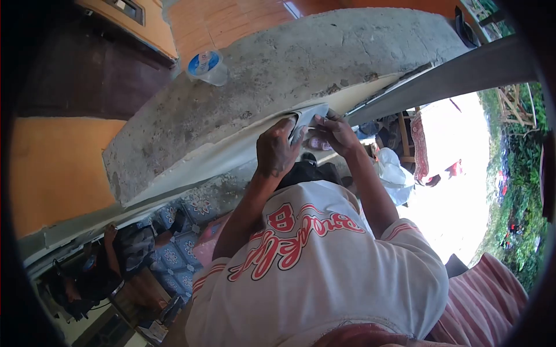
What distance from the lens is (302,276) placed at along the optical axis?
0.191 meters

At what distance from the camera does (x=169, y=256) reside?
5.798ft

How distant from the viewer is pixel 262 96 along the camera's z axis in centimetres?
34.3

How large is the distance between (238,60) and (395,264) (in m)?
0.479

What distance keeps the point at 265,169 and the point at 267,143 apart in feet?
0.161

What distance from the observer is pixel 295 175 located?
46.7cm

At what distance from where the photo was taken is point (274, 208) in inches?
16.17

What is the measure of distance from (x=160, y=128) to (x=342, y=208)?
483mm

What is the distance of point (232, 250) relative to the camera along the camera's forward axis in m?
0.361

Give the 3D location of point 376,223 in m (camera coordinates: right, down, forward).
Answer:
(0.233, 0.116, 0.391)

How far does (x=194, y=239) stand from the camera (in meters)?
1.683

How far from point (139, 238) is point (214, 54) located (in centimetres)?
151.9

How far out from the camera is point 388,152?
0.998m

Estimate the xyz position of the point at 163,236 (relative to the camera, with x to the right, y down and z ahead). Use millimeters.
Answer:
(-1418, 719, 1680)

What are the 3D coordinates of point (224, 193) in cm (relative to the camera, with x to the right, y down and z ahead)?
(-53.2, 15.8, 156.0)

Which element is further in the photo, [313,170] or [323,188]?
[313,170]

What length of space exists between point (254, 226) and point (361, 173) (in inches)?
10.89

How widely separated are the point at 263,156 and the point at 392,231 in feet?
1.071

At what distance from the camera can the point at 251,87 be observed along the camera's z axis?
1.114 feet
